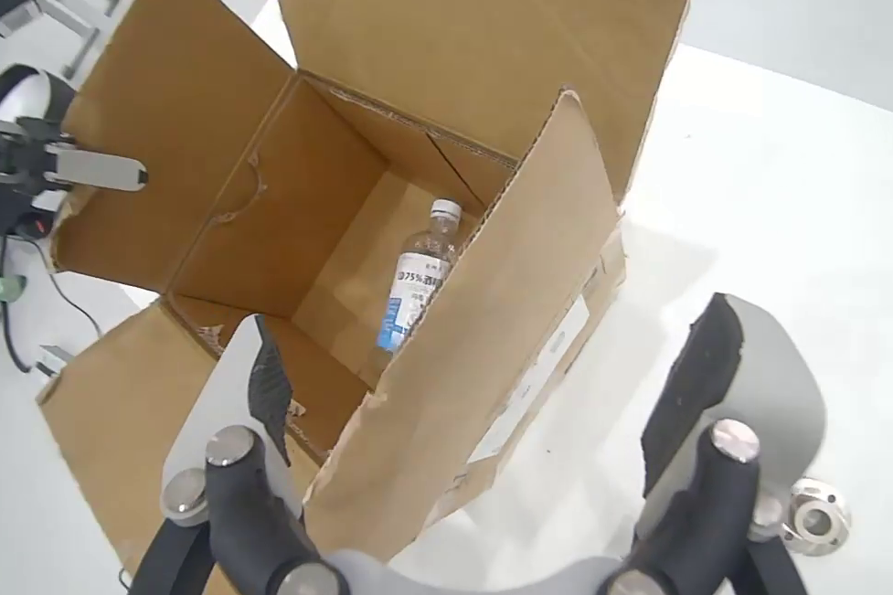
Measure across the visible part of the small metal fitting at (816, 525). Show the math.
True size ≈ 5.5 cm
Edge pixels: (809, 556), (827, 484)
Apparent size = √((827 - 809)² + (556 - 484)²) = 74 px
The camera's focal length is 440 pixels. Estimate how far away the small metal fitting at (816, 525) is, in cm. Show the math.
Distance from the camera = focal length · true size / apparent size = 440 · 5.5 / 74 = 32.7 cm
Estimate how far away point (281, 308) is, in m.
0.490
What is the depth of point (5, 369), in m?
1.674
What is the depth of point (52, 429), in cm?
30.8
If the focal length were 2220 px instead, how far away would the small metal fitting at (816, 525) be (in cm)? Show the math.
Distance from the camera = focal length · true size / apparent size = 2220 · 5.5 / 74 = 165.0 cm
